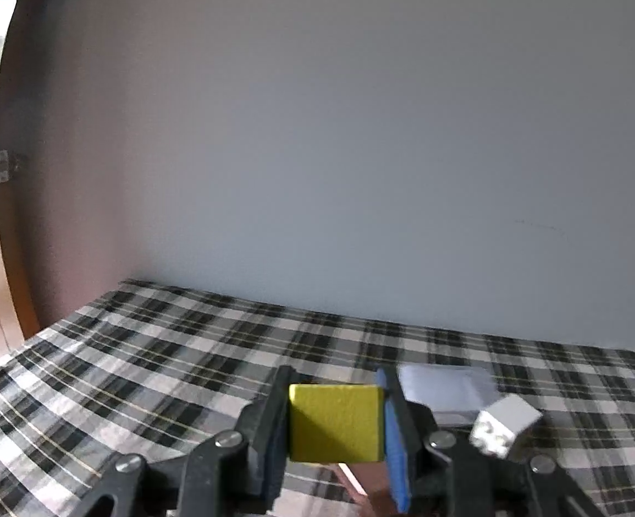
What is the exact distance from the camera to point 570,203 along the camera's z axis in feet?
0.946

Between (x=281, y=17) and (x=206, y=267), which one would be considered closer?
(x=281, y=17)

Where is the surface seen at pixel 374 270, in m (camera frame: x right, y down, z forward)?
(0.063, 0.013, 0.371)

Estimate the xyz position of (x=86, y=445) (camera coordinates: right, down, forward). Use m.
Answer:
(-0.168, 0.125, 0.169)

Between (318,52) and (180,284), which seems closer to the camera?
(318,52)

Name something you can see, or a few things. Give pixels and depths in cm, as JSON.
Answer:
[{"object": "small grey brick", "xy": [502, 424], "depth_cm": 17.6}, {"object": "white folded packet", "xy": [448, 391], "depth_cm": 22.8}, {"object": "checked cloth", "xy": [125, 372], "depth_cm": 25.6}, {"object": "yellow cube", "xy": [333, 423], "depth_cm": 9.3}]

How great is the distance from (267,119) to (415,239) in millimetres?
210

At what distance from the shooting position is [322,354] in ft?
1.014

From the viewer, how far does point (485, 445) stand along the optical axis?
0.598ft

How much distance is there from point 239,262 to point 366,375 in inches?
8.41

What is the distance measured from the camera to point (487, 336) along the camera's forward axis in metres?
0.348

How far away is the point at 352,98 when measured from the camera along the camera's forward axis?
32.4 cm

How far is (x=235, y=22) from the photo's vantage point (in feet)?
1.068

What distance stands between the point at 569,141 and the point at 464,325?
0.246m

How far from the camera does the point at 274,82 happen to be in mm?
338

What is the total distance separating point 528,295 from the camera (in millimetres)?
330
